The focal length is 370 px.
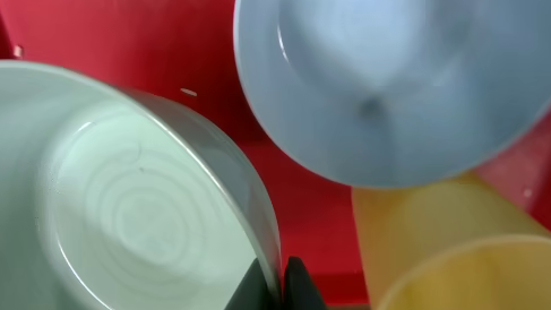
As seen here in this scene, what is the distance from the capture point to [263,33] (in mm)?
147

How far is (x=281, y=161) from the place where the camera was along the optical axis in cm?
19.4

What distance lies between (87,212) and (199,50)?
8.1 cm

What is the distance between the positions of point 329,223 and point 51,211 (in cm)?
14.2

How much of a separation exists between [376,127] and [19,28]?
159mm

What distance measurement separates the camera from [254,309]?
0.07 m

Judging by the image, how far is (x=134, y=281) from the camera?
136 mm

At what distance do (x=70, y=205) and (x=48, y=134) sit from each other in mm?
27

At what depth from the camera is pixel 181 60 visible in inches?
6.46

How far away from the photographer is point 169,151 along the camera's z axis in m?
0.12

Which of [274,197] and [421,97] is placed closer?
[421,97]

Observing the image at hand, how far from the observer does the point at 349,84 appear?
17.1 centimetres

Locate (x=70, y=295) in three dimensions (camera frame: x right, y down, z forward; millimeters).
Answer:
(-74, 51, 134)

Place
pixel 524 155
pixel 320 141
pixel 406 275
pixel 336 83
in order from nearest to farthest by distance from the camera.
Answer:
pixel 406 275
pixel 320 141
pixel 336 83
pixel 524 155

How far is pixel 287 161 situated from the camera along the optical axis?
19.4 centimetres

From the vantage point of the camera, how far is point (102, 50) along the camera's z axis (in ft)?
0.53

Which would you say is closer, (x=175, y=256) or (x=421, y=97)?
(x=175, y=256)

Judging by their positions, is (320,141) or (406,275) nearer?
(406,275)

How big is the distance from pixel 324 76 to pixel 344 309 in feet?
0.58

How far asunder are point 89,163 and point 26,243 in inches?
1.50

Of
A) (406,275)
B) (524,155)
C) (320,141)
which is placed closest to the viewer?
(406,275)

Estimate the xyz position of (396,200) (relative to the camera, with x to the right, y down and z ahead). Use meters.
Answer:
(0.048, 0.018, 0.146)

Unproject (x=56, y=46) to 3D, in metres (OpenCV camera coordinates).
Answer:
(-0.095, -0.047, 0.159)
